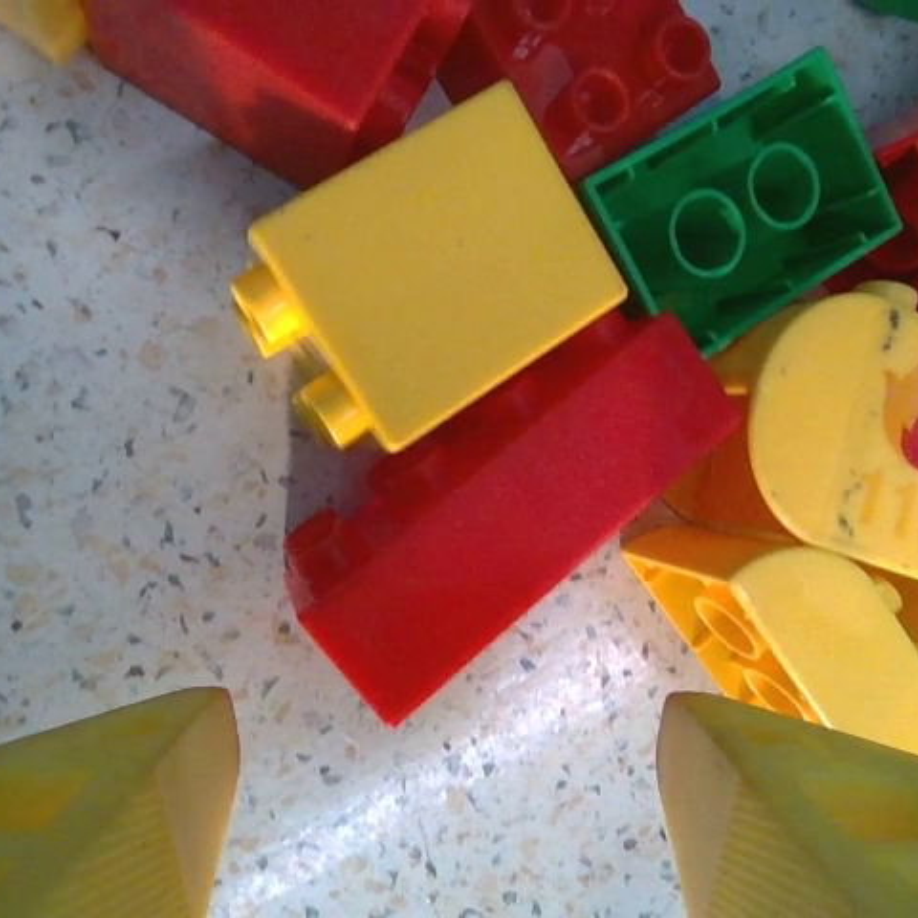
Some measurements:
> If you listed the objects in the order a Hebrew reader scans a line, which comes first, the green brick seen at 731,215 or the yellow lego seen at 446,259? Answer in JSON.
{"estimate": "the green brick"}
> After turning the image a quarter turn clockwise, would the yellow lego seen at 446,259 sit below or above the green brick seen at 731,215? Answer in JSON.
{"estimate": "above"}
